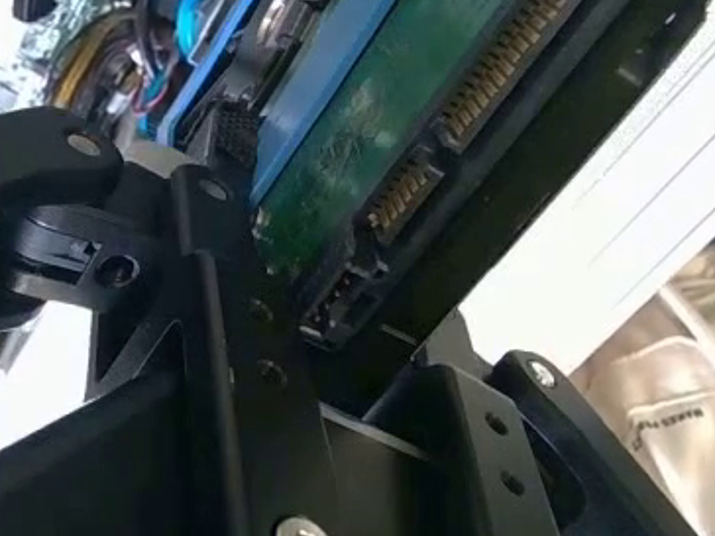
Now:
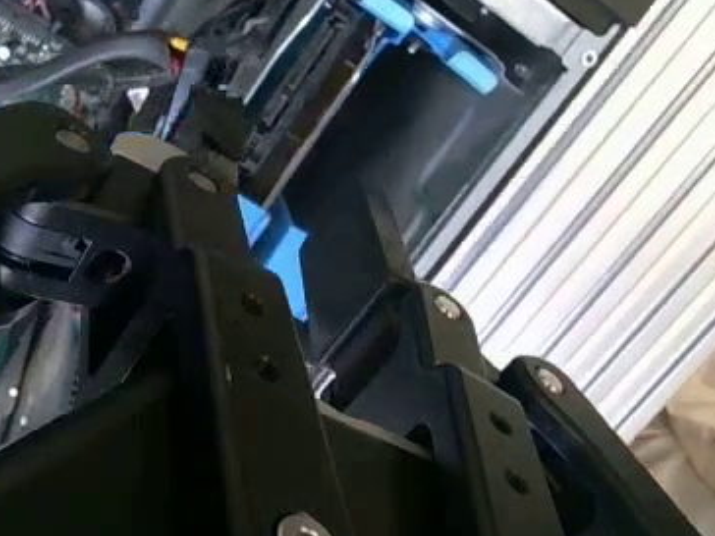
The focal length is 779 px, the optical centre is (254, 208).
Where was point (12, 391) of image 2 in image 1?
hidden
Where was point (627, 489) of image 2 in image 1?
on the gripper
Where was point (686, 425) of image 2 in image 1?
out of view
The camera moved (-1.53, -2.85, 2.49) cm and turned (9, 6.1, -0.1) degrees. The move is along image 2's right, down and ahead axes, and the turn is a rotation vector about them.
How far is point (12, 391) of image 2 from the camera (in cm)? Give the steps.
In image 1: hidden, so can't triangulate
Depth by eye ≈ 31.9 cm
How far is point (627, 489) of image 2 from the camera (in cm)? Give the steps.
In image 1: it moves with the camera, so can't triangulate
Depth by eye ≈ 9.7 cm
